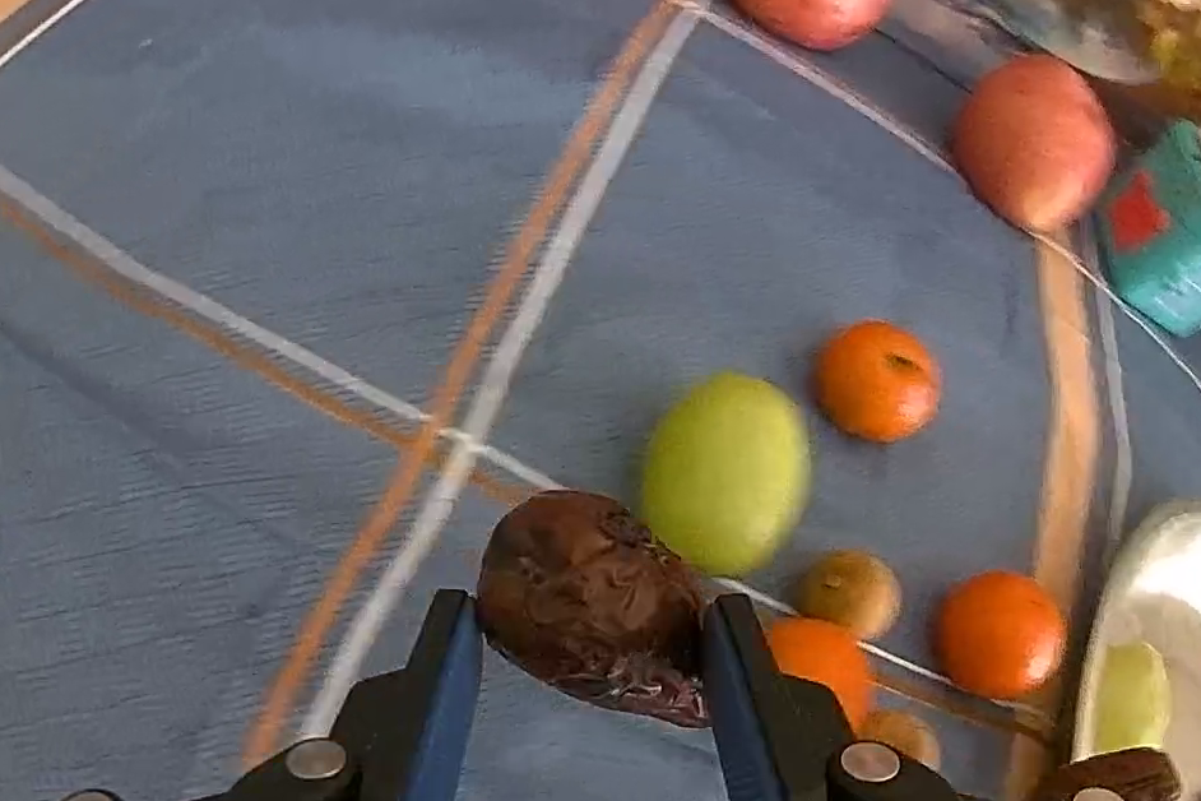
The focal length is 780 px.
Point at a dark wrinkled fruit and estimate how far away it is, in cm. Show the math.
Position in the image: (585, 598)
Opposite edges: (580, 700), (626, 509)
Span in pixels = √((626 − 580)² + (700 − 509)²) = 196 px
Physical span ≈ 3.1 cm
Distance = focal length × physical span ÷ span in pixels = 780 × 3.1 ÷ 196 = 12.3 cm
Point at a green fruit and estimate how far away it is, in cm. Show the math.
Position in the image: (728, 454)
Opposite edges: (660, 422), (796, 520)
Span in pixels = √((796 − 660)² + (520 − 422)²) = 168 px
Physical span ≈ 4.1 cm
Distance = focal length × physical span ÷ span in pixels = 780 × 4.1 ÷ 168 = 19.0 cm
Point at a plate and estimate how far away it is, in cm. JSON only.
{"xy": [1195, 587], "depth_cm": 26.0}
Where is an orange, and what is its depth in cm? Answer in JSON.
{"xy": [876, 379], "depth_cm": 21.8}
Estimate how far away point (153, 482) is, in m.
0.164
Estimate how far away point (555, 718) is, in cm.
17.3
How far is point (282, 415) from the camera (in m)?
0.181
